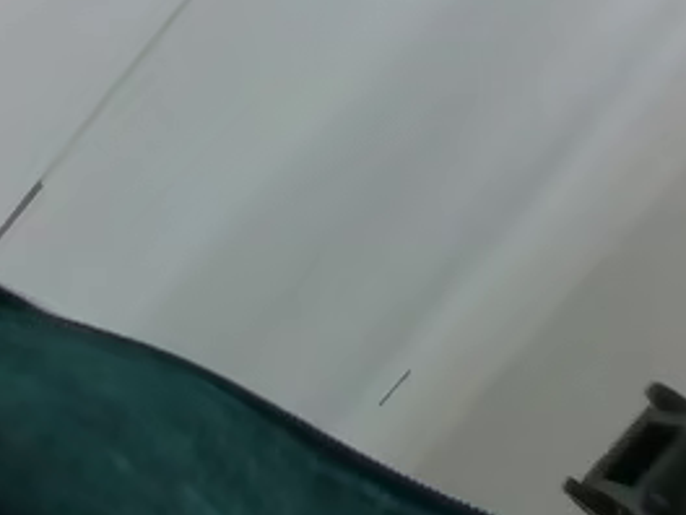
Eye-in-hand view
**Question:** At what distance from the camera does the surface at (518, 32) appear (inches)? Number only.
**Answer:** 41.0

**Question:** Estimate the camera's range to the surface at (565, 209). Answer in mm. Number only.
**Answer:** 1452

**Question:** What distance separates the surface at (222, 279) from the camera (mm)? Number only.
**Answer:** 937

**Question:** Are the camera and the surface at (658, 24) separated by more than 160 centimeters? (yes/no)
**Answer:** No

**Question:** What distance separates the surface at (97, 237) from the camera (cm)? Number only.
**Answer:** 77.4

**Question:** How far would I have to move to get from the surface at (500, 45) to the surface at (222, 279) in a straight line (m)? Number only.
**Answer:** 0.245

